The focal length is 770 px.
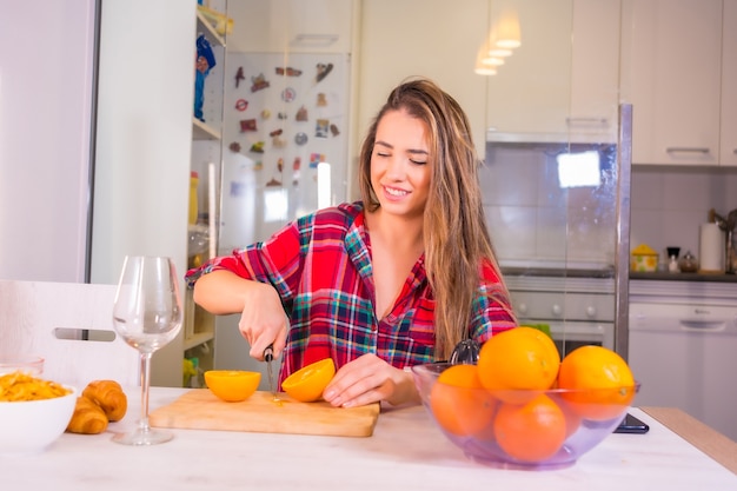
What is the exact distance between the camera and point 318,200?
2.64 metres

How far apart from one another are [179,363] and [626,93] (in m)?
1.77

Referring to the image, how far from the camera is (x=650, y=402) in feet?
9.73

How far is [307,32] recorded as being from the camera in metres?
2.66

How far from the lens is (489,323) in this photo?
1.34m

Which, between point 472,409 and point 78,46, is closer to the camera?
point 472,409

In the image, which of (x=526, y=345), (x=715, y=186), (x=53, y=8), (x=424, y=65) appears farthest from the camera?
(x=715, y=186)

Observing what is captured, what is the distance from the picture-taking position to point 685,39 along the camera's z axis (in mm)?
3119

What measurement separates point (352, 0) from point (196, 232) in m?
0.97

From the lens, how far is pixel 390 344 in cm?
144

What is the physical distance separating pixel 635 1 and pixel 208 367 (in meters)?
2.18

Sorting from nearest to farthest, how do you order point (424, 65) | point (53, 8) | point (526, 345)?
point (526, 345) < point (53, 8) < point (424, 65)

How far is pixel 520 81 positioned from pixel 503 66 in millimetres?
90

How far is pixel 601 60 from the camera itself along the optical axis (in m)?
2.83

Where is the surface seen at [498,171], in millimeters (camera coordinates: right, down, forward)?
(520, -296, 3064)

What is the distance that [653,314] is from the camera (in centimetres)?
297

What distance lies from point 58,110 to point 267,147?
67cm

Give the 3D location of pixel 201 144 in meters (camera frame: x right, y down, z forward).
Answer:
(-0.57, -0.35, 2.62)

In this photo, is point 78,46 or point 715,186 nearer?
point 78,46

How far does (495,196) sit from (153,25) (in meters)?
1.33

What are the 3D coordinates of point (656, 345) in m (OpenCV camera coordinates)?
(1.11, 0.39, 2.96)

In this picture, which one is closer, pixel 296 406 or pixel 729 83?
pixel 296 406

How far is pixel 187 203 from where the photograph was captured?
2465 mm
